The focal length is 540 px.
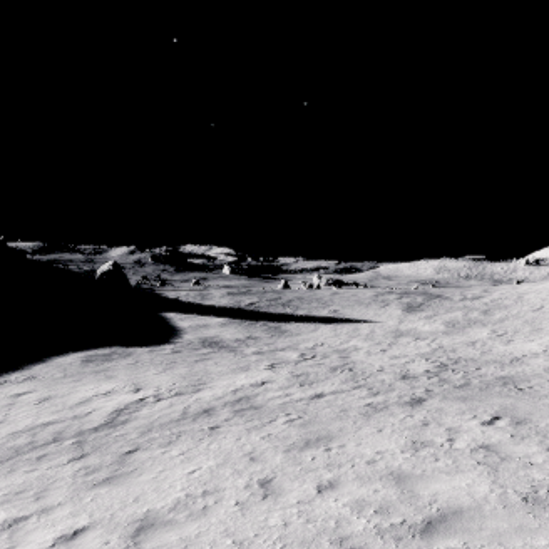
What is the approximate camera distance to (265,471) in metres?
9.33

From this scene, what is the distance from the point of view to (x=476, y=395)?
14428mm

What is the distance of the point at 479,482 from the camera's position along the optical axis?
834 centimetres

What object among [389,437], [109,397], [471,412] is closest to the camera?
[389,437]

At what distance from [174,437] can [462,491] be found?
6.50 metres

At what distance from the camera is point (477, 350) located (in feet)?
81.7

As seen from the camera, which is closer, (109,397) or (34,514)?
(34,514)

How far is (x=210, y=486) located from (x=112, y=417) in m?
6.75

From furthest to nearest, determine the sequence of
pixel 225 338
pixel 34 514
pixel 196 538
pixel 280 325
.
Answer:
pixel 280 325 → pixel 225 338 → pixel 34 514 → pixel 196 538

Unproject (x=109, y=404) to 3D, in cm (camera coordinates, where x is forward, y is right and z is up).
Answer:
(1618, -530, -421)

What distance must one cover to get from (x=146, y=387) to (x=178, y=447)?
7657mm

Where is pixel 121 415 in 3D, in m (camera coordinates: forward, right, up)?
(14.63, -4.45, -4.15)

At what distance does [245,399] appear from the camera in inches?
623

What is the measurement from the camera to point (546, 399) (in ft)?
45.1

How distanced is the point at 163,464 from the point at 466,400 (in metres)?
7.79

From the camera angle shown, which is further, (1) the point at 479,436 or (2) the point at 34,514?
(1) the point at 479,436

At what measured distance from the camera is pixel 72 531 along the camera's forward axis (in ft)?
24.0

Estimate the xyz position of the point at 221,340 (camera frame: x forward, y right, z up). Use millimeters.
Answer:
(34725, -3543, -4533)

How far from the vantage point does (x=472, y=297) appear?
49798 millimetres

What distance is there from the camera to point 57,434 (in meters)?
13.1

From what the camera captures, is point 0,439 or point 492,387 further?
point 492,387

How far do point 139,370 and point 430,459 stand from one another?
597 inches

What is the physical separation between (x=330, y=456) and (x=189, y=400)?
685 cm
